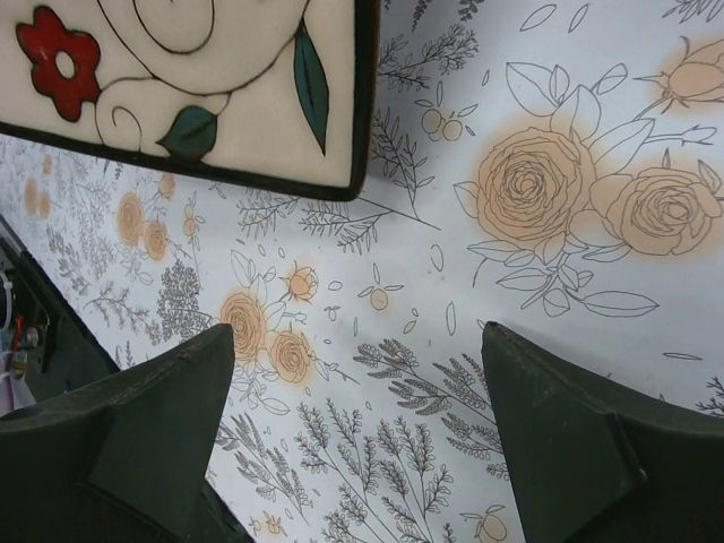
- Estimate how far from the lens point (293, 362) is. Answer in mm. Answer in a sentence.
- I'd say 229 millimeters.
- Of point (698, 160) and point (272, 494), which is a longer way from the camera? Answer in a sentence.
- Point (272, 494) is further away.
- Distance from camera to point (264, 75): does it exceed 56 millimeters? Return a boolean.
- true
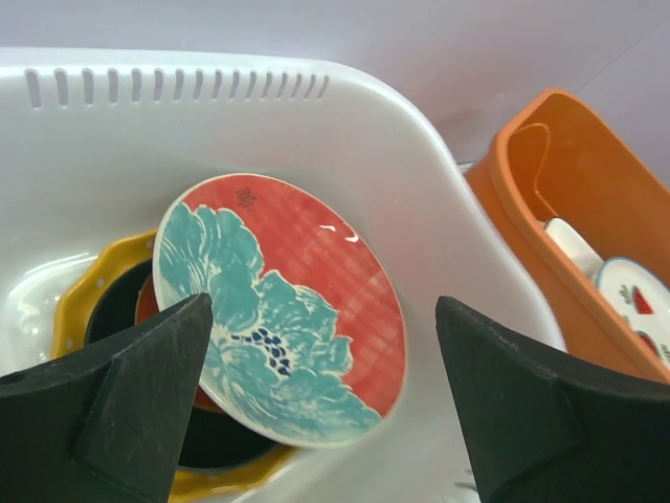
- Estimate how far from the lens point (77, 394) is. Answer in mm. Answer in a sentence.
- I'd say 71 millimeters.
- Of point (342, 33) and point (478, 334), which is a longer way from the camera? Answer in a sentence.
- Point (342, 33) is further away.
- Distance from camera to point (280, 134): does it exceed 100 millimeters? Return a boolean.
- true
